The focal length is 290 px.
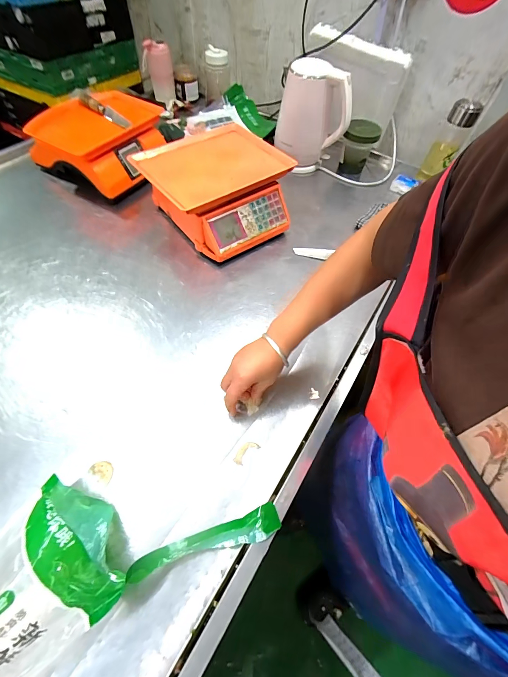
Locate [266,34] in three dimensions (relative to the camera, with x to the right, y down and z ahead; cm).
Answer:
(3.6, -90.3, 85.9)

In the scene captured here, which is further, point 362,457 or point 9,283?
point 9,283

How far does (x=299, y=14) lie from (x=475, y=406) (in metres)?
1.11

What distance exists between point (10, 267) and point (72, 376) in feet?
1.05

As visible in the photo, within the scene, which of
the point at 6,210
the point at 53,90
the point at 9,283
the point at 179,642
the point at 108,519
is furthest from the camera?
the point at 53,90

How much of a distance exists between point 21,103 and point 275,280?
1.43 meters

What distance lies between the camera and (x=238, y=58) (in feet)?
3.24

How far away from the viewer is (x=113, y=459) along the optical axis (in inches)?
16.91

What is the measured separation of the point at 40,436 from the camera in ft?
1.41

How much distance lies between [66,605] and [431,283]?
448 millimetres

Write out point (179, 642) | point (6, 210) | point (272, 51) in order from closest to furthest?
1. point (179, 642)
2. point (6, 210)
3. point (272, 51)

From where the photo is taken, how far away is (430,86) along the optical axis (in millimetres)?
713

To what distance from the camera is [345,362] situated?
52.0 cm

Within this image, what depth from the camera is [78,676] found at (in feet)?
1.00

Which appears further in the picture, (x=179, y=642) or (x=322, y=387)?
(x=322, y=387)

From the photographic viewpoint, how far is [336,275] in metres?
0.37

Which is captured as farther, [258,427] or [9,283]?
[9,283]

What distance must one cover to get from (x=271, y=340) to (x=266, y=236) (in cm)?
33.5

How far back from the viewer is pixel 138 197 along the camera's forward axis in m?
0.75

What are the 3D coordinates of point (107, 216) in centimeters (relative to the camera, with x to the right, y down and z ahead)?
(-36.3, -30.1, 71.6)

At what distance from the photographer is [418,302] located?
0.22 metres

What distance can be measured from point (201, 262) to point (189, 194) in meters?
0.14

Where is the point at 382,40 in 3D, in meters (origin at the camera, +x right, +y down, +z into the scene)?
(0.327, -0.756, 0.734)
